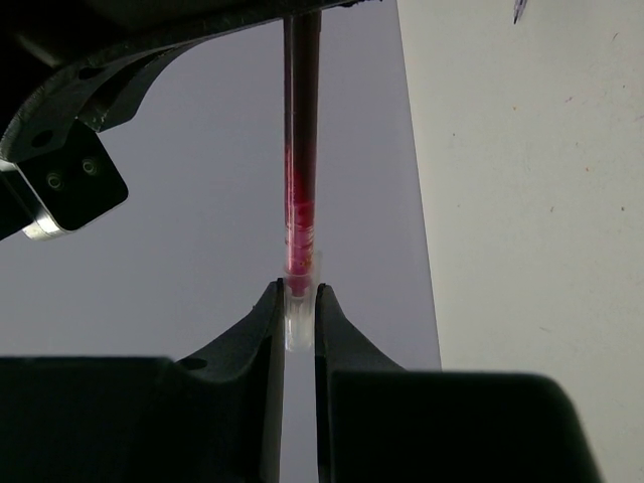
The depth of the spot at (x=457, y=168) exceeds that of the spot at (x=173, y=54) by 40 centimetres.
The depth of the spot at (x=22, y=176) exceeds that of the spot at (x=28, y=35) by 5 centimetres.
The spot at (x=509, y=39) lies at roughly 37 centimetres from the camera.
